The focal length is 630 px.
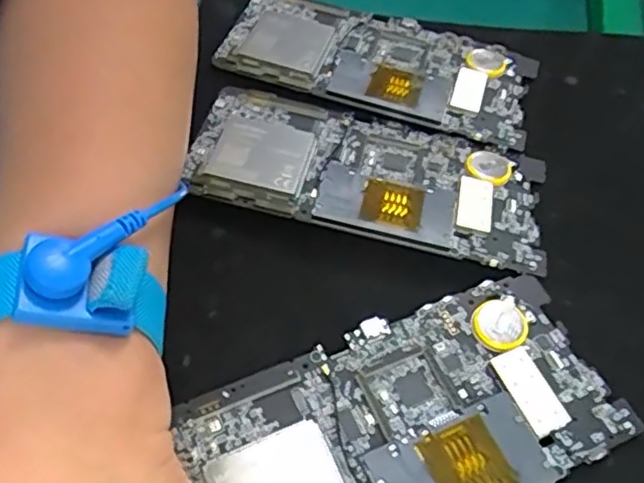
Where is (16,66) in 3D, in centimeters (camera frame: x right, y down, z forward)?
(-10.6, -6.1, 21.4)

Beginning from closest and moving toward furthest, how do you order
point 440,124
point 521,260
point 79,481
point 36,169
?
point 79,481 → point 36,169 → point 521,260 → point 440,124

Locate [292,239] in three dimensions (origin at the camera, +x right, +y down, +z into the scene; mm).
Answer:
(-12, -1, 260)

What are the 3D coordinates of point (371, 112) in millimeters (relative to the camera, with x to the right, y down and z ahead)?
(23, -61, 298)

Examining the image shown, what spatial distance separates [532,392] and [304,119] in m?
0.15

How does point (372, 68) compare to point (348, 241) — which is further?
point (372, 68)

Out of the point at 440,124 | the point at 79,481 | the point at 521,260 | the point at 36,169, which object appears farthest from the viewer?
the point at 440,124

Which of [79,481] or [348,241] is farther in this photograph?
[348,241]

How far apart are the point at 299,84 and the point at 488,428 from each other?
0.18m

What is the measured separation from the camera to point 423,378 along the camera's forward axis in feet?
0.76

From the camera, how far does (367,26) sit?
1.087 ft

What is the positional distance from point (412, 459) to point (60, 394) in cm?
11.3

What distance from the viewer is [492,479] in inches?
8.27

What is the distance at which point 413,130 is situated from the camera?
29.7cm

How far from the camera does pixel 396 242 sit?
0.845ft

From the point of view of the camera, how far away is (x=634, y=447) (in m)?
0.22

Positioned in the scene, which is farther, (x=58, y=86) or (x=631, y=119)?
(x=631, y=119)

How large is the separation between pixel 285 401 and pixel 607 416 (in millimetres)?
112

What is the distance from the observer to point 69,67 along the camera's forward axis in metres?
0.21

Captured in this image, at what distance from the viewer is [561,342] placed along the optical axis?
0.24 m

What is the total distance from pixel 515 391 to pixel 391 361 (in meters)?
0.04

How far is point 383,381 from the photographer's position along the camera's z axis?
23.0 centimetres

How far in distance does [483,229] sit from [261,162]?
9.8cm
